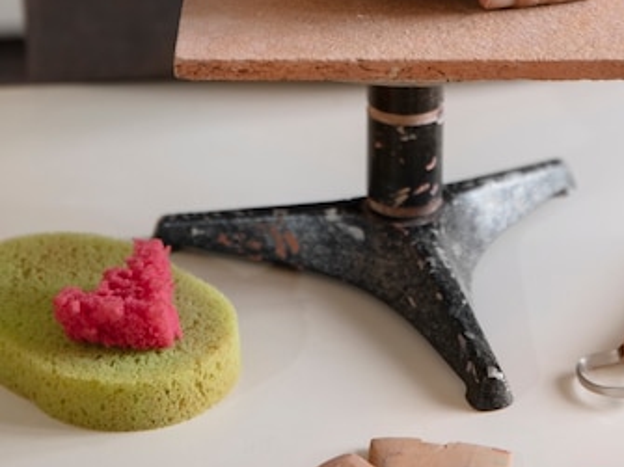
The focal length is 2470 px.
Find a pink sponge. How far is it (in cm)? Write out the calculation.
Position in the image: (125, 304)
Edge pixels: (66, 330), (172, 281)
Apparent span = sqrt((172 - 66)^2 + (330 - 281)^2) = 117 px
True span: about 5.5 cm
Distance from the camera = focal length * true span / apparent span = 2470 * 5.5 / 117 = 116.1 cm
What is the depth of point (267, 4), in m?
1.234
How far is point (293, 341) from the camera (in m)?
1.221
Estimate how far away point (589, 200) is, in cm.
136.2
